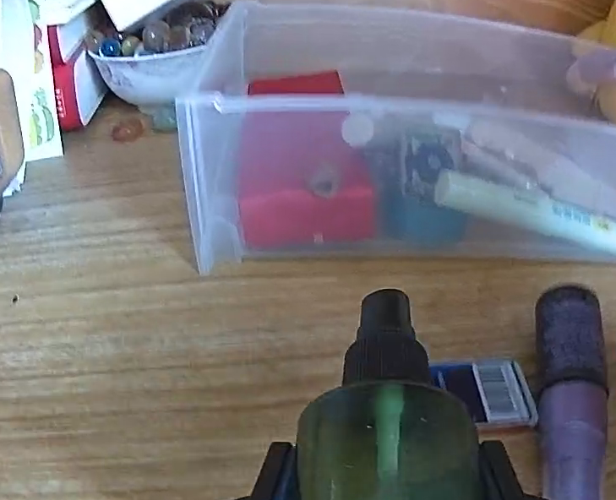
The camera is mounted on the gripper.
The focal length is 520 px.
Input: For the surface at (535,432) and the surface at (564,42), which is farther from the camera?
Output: The surface at (564,42).
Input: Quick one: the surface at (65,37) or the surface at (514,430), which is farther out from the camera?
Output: The surface at (65,37).
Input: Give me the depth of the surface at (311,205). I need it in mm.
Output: 201 mm.
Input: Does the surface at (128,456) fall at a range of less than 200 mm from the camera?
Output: Yes.
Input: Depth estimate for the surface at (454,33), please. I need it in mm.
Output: 299 mm.
